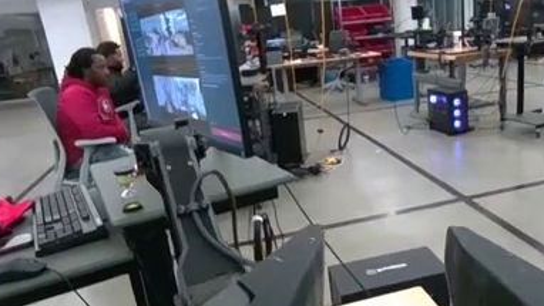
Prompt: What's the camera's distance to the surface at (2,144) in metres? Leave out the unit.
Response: 5.91

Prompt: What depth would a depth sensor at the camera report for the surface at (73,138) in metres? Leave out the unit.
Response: 3.22

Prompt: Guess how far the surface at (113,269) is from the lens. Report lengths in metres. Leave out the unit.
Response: 1.10

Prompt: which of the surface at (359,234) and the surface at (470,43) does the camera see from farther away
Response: surface at (470,43)

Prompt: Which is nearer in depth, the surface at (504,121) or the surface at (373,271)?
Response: surface at (373,271)

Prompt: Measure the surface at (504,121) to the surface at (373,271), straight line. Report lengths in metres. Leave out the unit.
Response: 3.66

